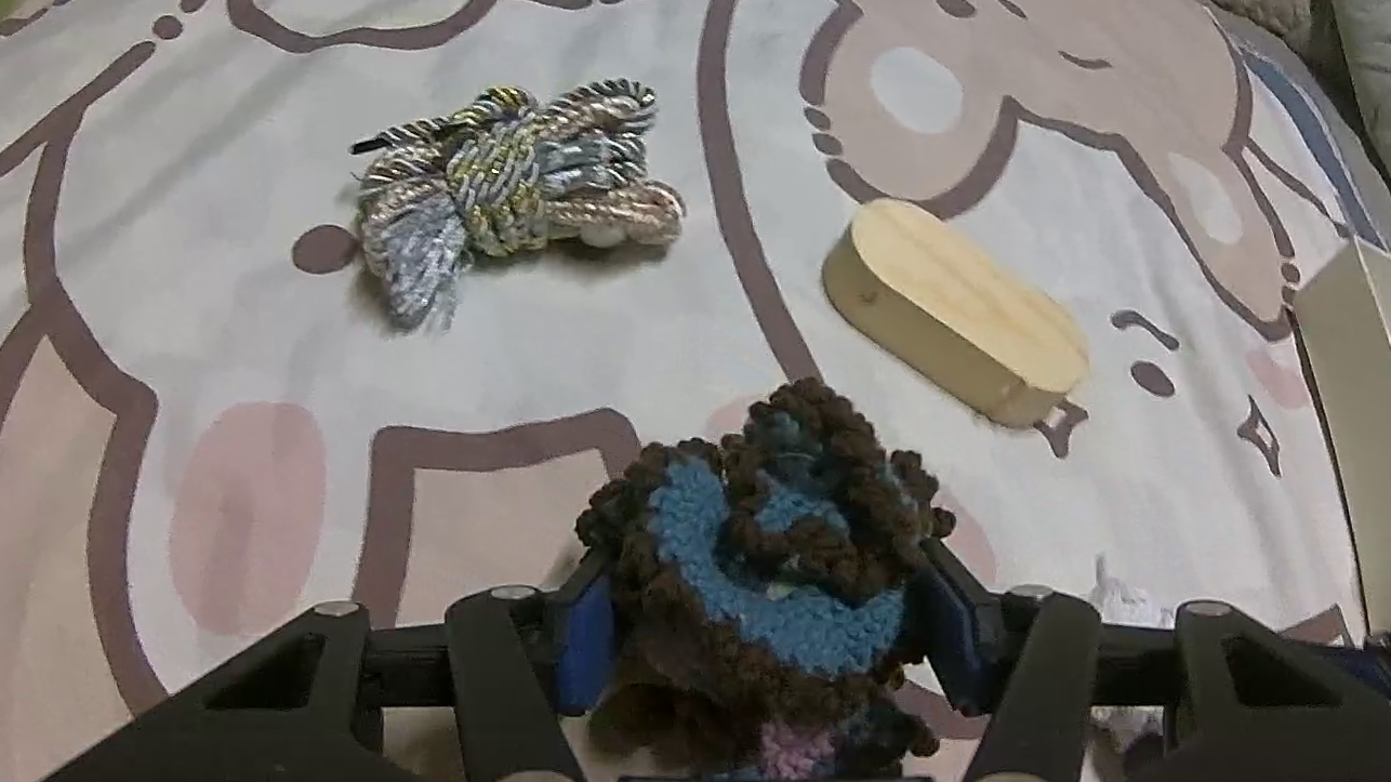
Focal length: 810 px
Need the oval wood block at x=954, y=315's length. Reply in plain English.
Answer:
My estimate is 8.7 centimeters.
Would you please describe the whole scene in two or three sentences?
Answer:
A black gripper with blue pads is closed around a fuzzy brown and blue item above a pale fabric printed with cartoon animals. Beyond it lie a tied bundle of shiny, multicoloured cord on the left and a pale wooden block with rounded ends on the right. A whitish, flat-sided object is partly visible at the right edge.
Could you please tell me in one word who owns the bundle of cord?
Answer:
Unknown
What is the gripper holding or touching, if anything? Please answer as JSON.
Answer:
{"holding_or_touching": "a fuzzy, bumpy brown and blue fabric or yarn item"}
